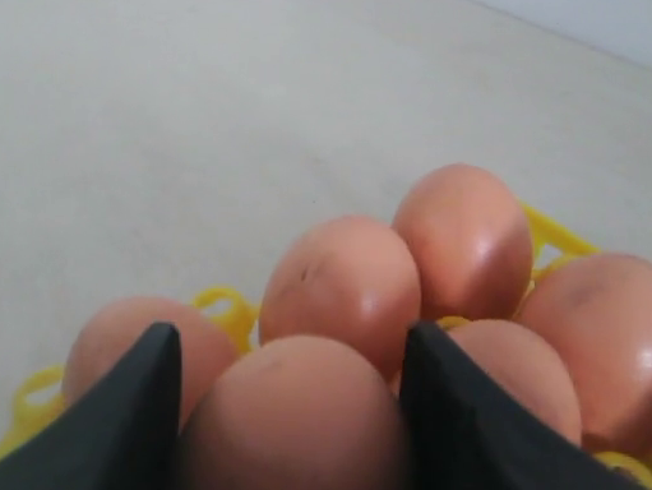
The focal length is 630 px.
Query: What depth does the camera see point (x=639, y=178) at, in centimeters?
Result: That's 31.7 centimeters.
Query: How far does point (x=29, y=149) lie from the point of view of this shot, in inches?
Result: Roughly 13.6 inches from the viewpoint.
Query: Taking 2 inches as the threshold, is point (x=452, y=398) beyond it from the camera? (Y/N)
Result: Y.
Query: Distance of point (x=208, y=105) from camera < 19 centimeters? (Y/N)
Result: N.
